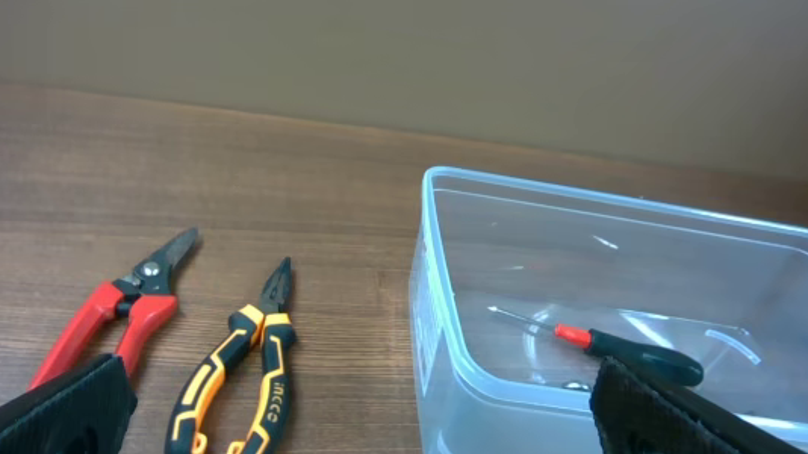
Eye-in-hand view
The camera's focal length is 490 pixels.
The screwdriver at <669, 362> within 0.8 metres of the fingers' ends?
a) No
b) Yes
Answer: b)
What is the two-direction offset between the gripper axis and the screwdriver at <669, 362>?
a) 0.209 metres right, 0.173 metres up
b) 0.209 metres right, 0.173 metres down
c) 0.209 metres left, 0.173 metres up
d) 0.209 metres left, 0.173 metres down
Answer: b)
